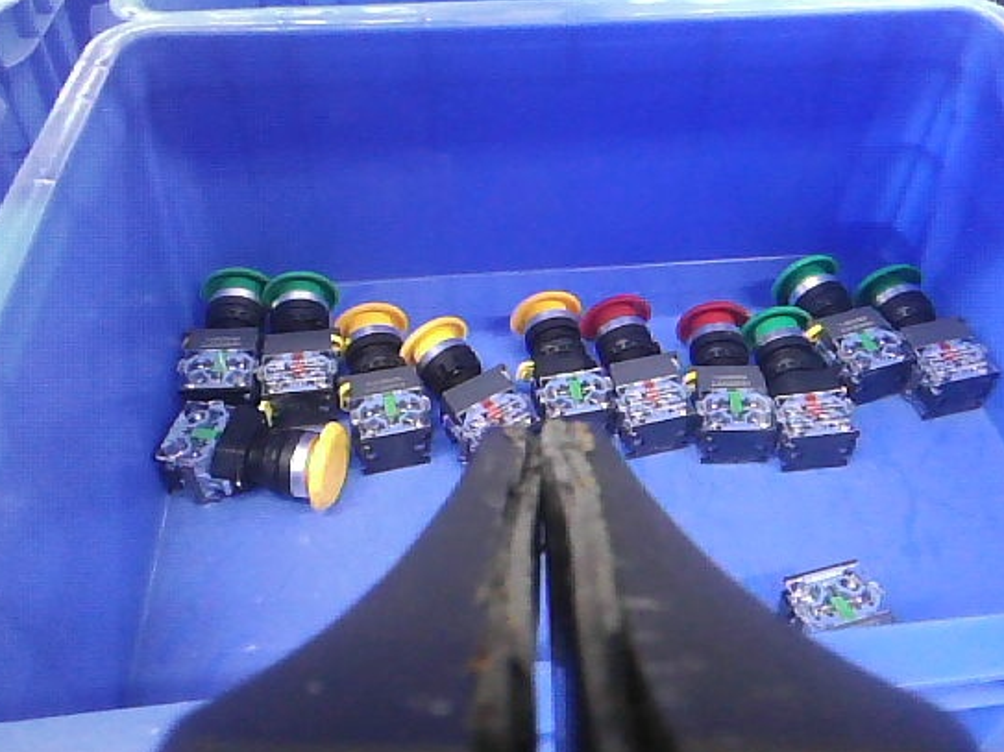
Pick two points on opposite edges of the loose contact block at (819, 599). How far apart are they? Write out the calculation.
Physical size: about 3.9 cm
Endpoints: (785, 605), (882, 589)
Size in the image = sqrt((882 - 785)^2 + (605 - 589)^2) = 98 px
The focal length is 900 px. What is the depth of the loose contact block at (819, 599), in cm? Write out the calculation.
Depth = focal length * physical size / size in the image = 900 * 3.9 / 98 = 35.8 cm
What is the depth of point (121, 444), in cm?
36.0
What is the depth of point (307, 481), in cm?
39.2
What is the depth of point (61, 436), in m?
0.310
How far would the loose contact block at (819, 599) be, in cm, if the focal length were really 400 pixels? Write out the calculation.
Depth = focal length * physical size / size in the image = 400 * 3.9 / 98 = 15.9 cm
